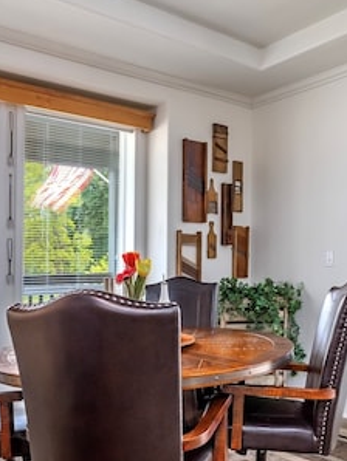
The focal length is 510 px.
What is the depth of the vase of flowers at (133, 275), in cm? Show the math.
Edges: (138, 252), (127, 297)
Actual size ≈ 20.7 cm
Size in the image = sqrt((138 - 127)^2 + (297 - 252)^2) = 46 px
Depth = focal length * actual size / size in the image = 510 * 20.7 / 46 = 229.5 cm
